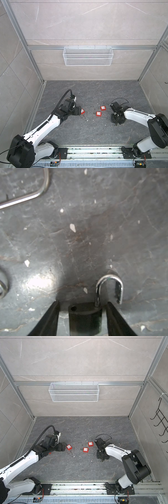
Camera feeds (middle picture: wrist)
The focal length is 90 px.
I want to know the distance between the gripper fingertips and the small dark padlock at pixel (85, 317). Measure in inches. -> 0.4 inches
